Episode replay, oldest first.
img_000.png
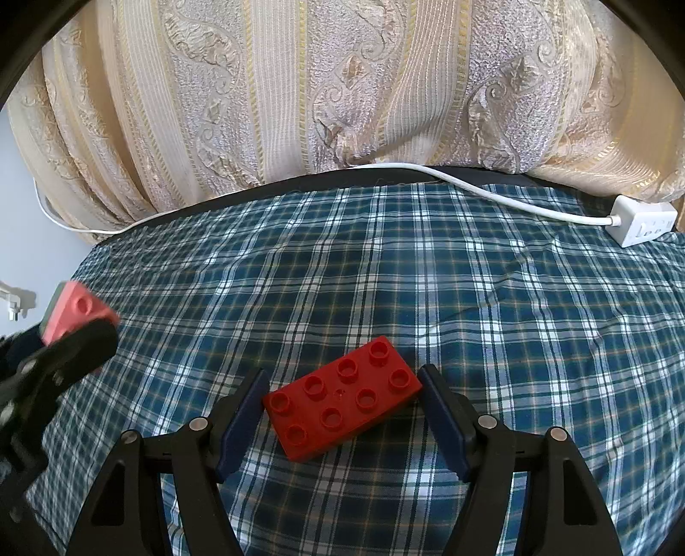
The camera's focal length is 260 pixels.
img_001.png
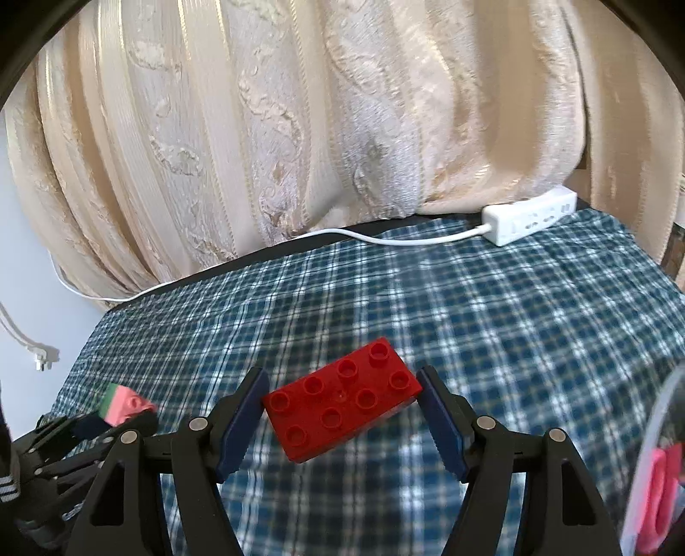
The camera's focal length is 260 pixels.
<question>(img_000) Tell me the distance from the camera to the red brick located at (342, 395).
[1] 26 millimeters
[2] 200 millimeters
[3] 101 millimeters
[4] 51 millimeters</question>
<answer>3</answer>
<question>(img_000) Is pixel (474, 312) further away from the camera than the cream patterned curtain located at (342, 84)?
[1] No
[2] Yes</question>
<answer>1</answer>
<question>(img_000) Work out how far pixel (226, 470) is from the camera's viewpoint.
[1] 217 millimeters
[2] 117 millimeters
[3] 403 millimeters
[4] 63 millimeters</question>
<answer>4</answer>
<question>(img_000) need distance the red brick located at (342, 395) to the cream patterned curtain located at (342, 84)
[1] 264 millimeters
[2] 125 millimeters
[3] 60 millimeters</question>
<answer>1</answer>
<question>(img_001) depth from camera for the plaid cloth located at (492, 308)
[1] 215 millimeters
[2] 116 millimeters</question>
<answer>1</answer>
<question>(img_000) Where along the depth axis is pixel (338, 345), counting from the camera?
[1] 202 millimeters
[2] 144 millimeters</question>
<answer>2</answer>
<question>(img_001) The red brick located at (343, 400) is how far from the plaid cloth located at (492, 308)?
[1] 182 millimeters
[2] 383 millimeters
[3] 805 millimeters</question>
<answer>1</answer>
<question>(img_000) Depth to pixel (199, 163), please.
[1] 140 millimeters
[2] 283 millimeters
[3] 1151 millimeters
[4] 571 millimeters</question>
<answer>2</answer>
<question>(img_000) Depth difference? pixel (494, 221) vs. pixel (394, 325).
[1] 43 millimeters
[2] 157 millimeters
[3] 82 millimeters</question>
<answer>1</answer>
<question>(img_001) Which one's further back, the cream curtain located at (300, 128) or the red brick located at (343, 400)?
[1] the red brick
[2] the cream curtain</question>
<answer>2</answer>
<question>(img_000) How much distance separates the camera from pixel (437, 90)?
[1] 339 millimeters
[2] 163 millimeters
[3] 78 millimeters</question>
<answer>2</answer>
